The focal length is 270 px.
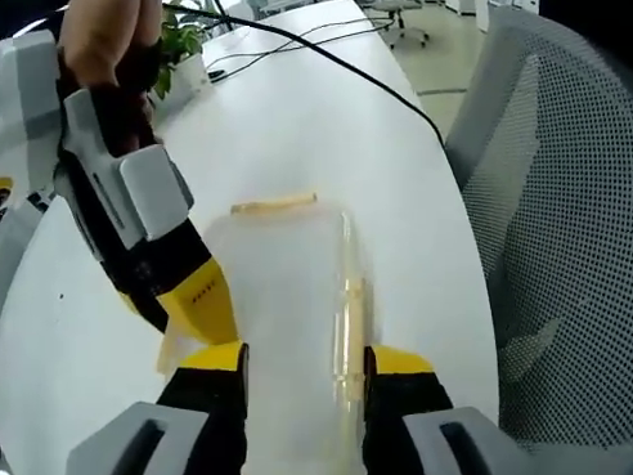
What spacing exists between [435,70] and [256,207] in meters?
2.38

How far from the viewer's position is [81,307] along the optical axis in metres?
0.28

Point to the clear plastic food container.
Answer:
(286, 327)

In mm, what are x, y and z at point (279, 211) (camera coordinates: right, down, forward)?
(-37, -26, 273)

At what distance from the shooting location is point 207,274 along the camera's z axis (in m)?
0.10

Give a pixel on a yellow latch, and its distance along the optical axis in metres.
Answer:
[275, 205], 0.274 metres

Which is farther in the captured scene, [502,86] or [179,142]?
[179,142]

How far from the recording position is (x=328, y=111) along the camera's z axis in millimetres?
361

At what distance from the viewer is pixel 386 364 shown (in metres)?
0.10

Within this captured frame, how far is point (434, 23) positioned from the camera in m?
2.64

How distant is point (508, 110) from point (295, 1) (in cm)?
301.8

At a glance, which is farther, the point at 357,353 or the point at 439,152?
the point at 439,152

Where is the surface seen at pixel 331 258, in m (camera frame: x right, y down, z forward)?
(0.012, 0.017, 0.227)

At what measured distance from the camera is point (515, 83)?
0.510 ft

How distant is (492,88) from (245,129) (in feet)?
1.16

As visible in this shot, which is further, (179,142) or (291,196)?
(179,142)

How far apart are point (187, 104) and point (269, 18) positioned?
1.18 m

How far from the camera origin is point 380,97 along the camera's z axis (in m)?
0.35

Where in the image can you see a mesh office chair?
[595, 224]

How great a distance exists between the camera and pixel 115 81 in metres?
0.07
